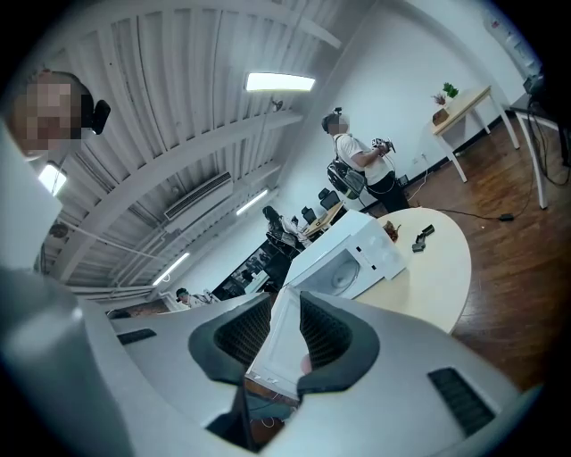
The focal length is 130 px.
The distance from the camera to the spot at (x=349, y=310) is 0.069 m.
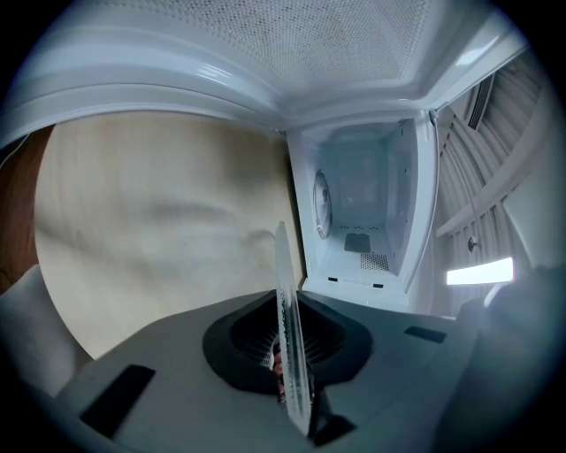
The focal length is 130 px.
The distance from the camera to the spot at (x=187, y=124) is 0.094 m.
